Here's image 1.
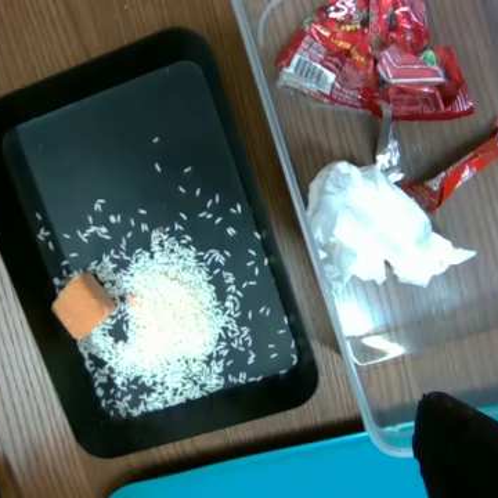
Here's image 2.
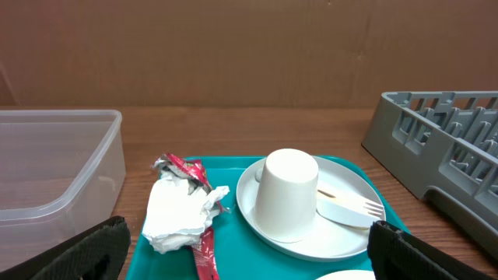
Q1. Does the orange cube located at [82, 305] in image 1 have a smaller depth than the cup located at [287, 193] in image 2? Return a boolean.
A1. False

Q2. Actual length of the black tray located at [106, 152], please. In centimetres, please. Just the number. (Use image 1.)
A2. 27.6

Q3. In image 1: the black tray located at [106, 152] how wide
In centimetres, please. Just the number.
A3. 19.0

